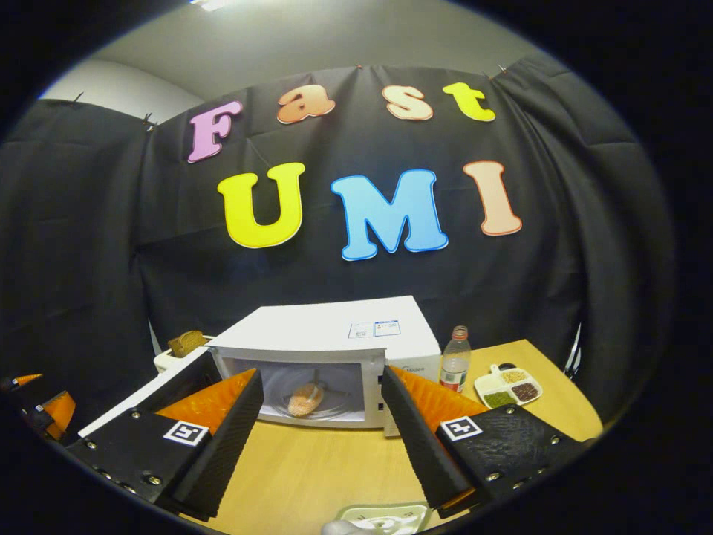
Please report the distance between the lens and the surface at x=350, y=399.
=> Approximately 15.9 in.
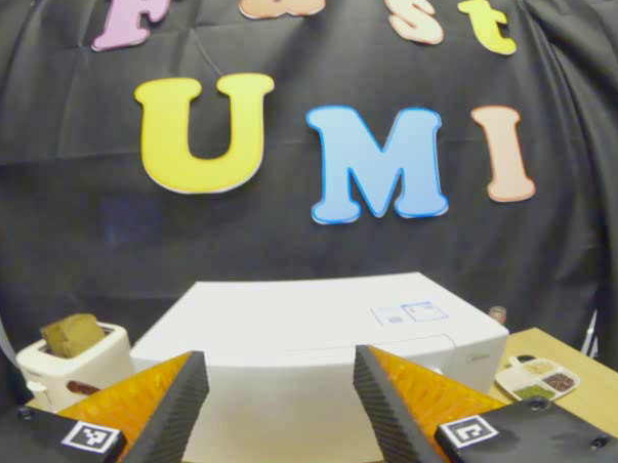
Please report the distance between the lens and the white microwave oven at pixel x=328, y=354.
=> Approximately 12.6 in.
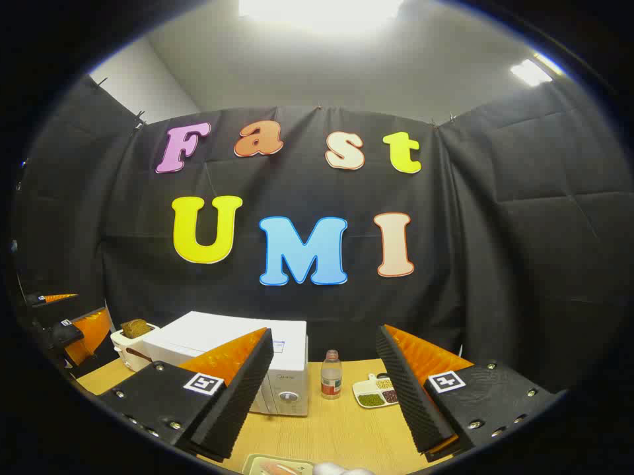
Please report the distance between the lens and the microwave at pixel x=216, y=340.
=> Approximately 16.6 in.
